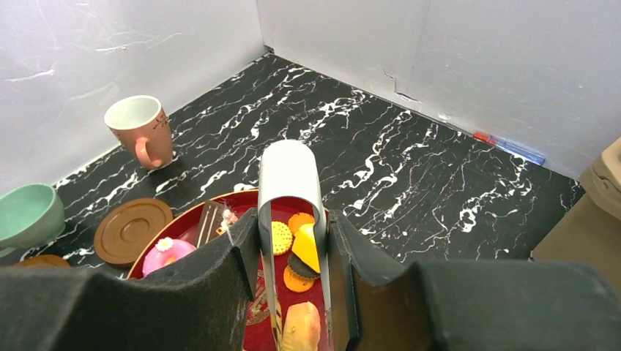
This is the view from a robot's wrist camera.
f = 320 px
0.03 m of clearance, enough for the pinkish cup seen at (136, 131)?
1: No 2: Yes
Answer: 1
Estimate the actual length of the pinkish cup seen at (136, 131).
1: 0.21 m 2: 0.12 m
Answer: 2
camera to the teal cup seen at (31, 205) distance pls
1: 0.19 m 2: 0.45 m 3: 0.29 m
Answer: 2
